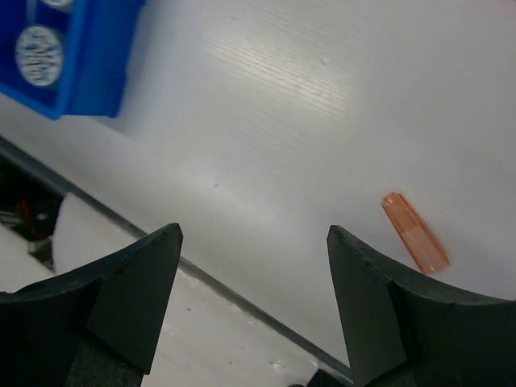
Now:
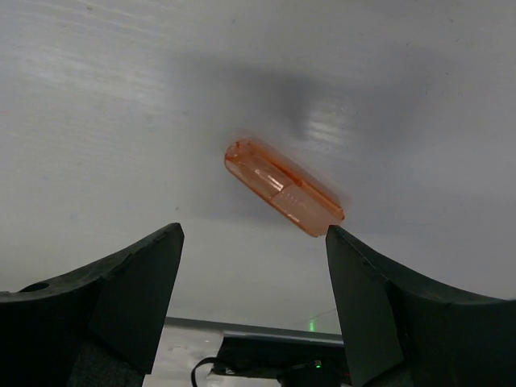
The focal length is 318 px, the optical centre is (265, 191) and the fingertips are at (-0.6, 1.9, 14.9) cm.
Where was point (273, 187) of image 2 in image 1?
[405, 226]
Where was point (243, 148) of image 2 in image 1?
[395, 198]
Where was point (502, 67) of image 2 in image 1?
out of view
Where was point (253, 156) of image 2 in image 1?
[399, 204]
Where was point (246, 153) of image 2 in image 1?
[395, 201]
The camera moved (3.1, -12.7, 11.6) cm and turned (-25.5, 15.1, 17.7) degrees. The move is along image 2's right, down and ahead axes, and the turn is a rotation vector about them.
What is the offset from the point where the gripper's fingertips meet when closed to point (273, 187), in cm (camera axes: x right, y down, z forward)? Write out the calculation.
In image 1: (405, 226)
Lens distortion: small
Without the rotation = (405, 226) rotated by (25.5, -15.1, -17.7) degrees = (302, 52)
Disparity in y = 52 - 187 = -135 px
Pixels from centre = 52 - 191 = -139 px
Depth = (focal length * move down - pixels from centre * move ahead) / disparity = (318 * (-12.7) - (-139) * 11.6) / (-135) = (-4038.6 - (-1612.4)) / (-135) = -2426.2 / (-135) = 18.0 cm
Right of the camera = (x - centre x) * depth / focal length = (273 - 265) * 18.0 / 318 = 0.5 cm
Down from the camera = (y - centre y) * depth / focal length = (187 - 191) * 18.0 / 318 = -0.2 cm
From the fingertips = (right, down, depth) - fingertips = (0.5, -0.2, 18.0) - (-0.6, 1.9, 14.9) = (1.1, -2.1, 3.1) cm
Between the fingers? no
